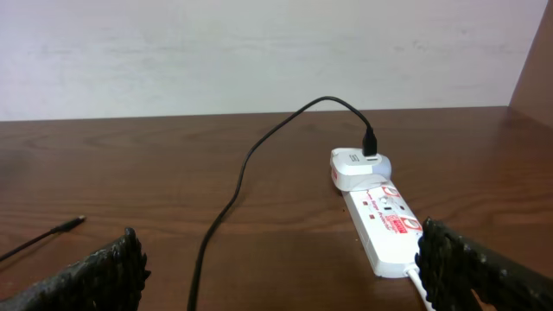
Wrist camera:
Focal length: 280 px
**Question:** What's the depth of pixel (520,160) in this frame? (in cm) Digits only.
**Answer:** 44

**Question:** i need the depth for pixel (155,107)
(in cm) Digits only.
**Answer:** 61

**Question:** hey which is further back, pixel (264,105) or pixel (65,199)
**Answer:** pixel (264,105)

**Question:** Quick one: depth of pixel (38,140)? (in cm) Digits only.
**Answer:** 53

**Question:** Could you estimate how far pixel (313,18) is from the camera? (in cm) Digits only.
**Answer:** 53

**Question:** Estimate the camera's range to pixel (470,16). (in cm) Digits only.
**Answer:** 54

